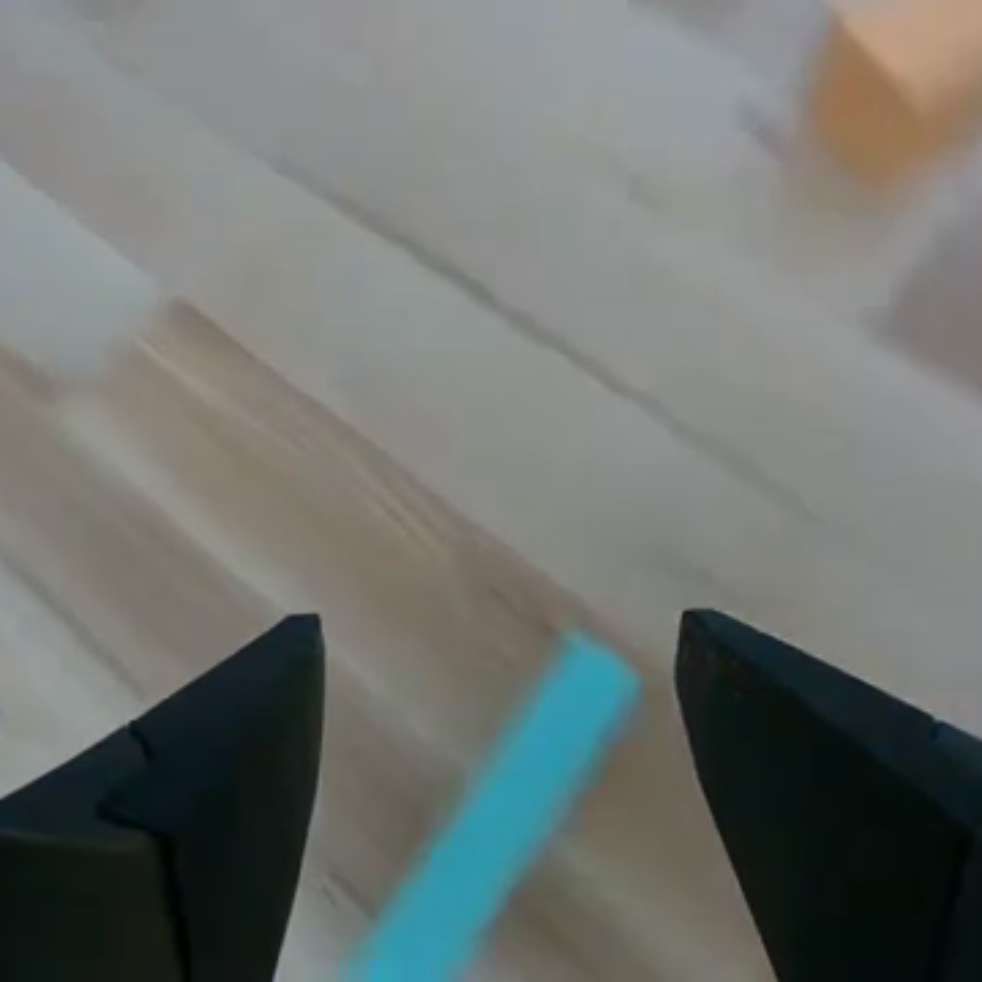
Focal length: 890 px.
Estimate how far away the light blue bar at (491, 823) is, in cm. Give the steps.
Actual span ~ 1.5 cm
Edges: (465, 805), (535, 852)
Span in the image = sqrt((535 - 465)**2 + (852 - 805)**2) = 84 px
Depth = focal length * actual span / span in the image = 890 * 1.5 / 84 = 15.9 cm
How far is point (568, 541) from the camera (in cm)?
19.7
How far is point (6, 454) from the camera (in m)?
0.227
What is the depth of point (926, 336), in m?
0.197
